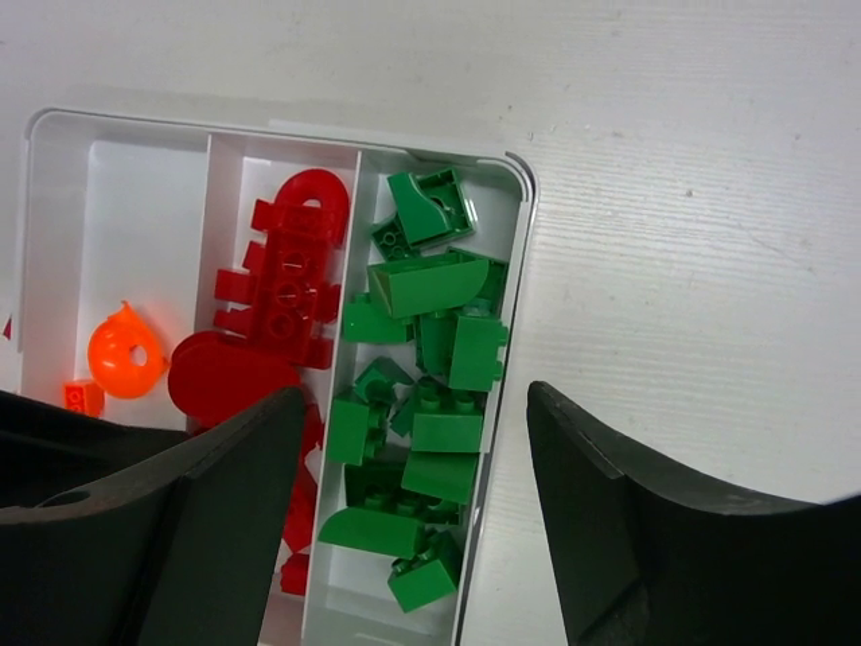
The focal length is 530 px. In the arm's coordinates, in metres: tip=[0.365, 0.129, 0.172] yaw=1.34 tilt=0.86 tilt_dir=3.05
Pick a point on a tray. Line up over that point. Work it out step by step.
Tray: pixel (525, 202)
Going straight down, the gripper lands at: (451, 368)
Error right in the image ≈ 0.033 m
Error up in the image ≈ 0.071 m
Image right, in the arm's axes = (cos(yaw), sin(yaw)) = (cos(1.34), sin(1.34)) = (0.229, 0.973)
Image up, in the arm's axes = (-sin(yaw), cos(yaw)) = (-0.973, 0.229)
Move = error right * image right + error up * image up = 0.033 * (0.229, 0.973) + 0.071 * (-0.973, 0.229) = (-0.062, 0.048) m
Target = tip + move = (0.365, 0.129) + (-0.062, 0.048) = (0.303, 0.177) m
Distance to move = sqrt((-0.062)^2 + 0.048^2) = 0.078 m
Lined up before moving (within 0.02 m)? 0.078 >= 0.02, so no
